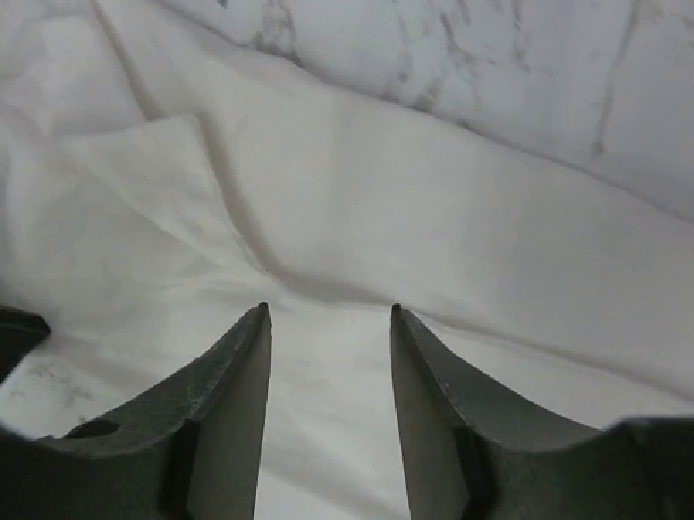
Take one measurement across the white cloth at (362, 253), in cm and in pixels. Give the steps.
True span ~ 19.5 cm
Endpoints: (271, 473), (421, 114)
Span in the image = sqrt((421 - 271)**2 + (473 - 114)**2) = 389 px
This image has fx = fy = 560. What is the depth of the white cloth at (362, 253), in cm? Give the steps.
Depth = focal length * true span / span in the image = 560 * 19.5 / 389 = 28.1 cm
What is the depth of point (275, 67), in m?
0.266
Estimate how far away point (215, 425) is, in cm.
8.1
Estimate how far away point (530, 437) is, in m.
0.067
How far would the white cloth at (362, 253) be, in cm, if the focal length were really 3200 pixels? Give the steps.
Depth = focal length * true span / span in the image = 3200 * 19.5 / 389 = 160.4 cm
